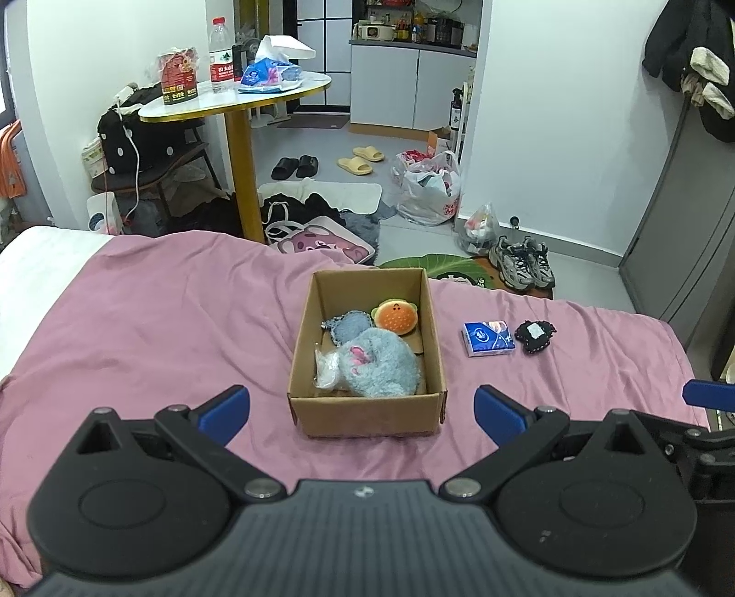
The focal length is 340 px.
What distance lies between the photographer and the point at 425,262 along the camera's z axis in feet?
4.325

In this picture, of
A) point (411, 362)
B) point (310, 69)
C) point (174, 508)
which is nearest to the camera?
point (174, 508)

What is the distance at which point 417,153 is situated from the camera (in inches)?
68.36

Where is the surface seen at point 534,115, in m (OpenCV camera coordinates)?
(0.664, -0.735, 1.039)

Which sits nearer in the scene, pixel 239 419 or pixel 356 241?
pixel 239 419

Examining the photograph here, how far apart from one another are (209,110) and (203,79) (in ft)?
1.360

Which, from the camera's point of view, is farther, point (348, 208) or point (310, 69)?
point (310, 69)

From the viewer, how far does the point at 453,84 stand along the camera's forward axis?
1952mm

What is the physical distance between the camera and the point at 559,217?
132.0 cm

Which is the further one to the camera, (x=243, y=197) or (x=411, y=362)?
(x=243, y=197)

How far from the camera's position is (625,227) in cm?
123.3

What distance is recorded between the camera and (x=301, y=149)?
2.154m

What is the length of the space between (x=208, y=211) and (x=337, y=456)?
3.948 feet

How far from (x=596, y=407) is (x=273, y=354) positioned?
0.477 m

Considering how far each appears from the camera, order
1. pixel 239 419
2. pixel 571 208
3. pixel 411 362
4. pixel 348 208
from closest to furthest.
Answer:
pixel 239 419, pixel 411 362, pixel 571 208, pixel 348 208

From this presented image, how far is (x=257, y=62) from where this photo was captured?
25.67 inches

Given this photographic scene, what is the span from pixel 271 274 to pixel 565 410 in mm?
504

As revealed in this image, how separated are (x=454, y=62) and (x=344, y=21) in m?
1.059

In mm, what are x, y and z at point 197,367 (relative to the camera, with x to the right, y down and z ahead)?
(-232, 85, 440)

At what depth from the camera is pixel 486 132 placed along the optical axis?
115.1 cm

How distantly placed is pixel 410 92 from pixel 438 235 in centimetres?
135.6

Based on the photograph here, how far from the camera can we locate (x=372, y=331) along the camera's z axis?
0.383m

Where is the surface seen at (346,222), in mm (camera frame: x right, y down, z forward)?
(-67, -375, 1486)
